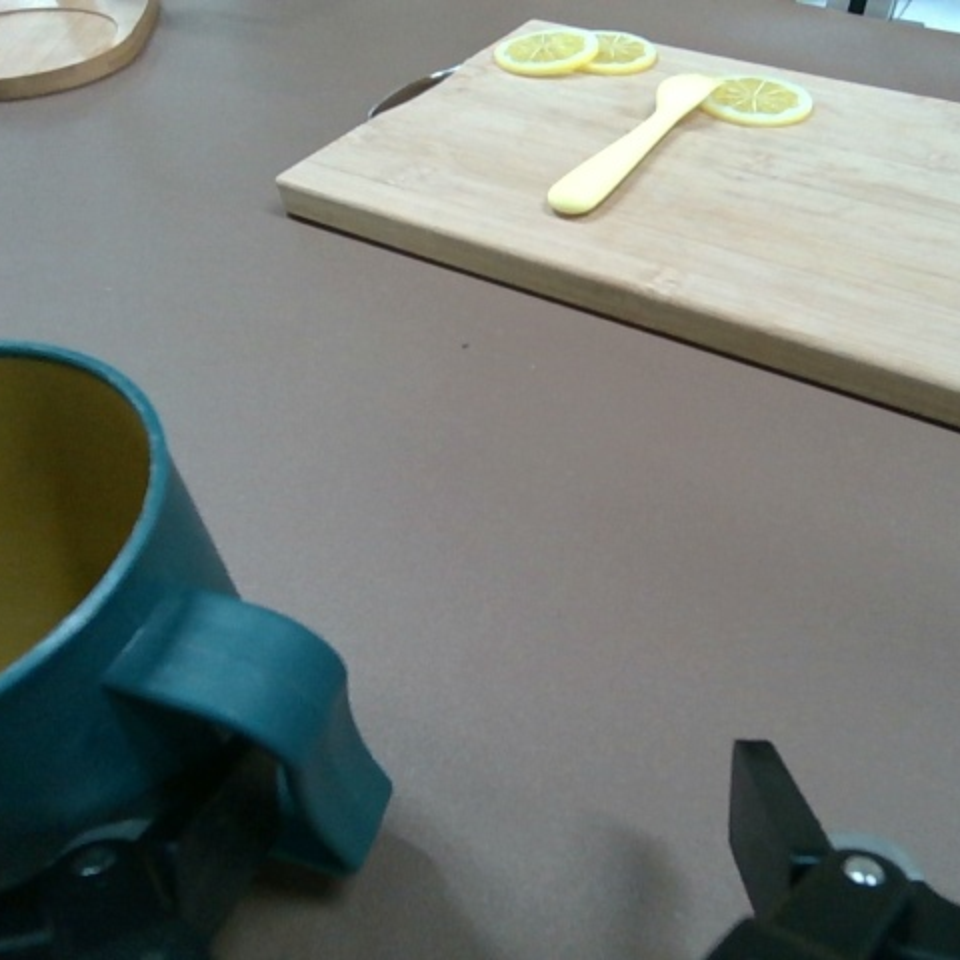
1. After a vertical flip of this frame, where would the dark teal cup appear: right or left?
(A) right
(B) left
B
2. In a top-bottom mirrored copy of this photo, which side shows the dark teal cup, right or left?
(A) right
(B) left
B
